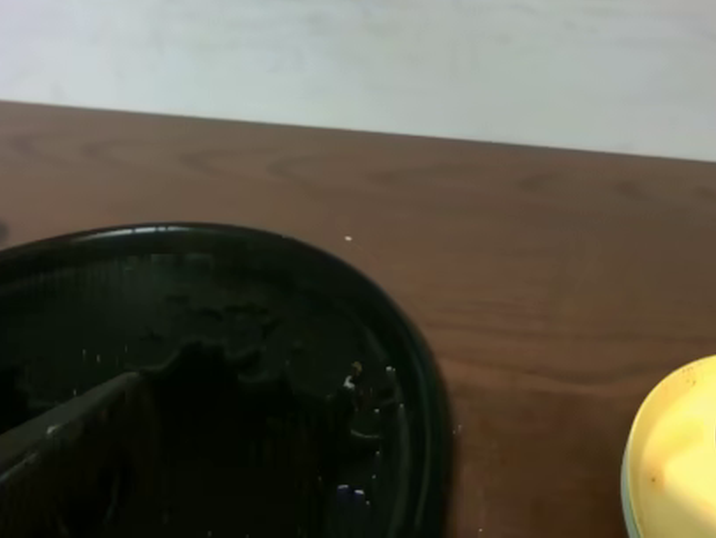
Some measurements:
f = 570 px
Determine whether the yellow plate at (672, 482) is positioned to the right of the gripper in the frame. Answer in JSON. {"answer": true}
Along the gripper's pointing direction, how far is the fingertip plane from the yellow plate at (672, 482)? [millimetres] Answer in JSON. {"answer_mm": 117}
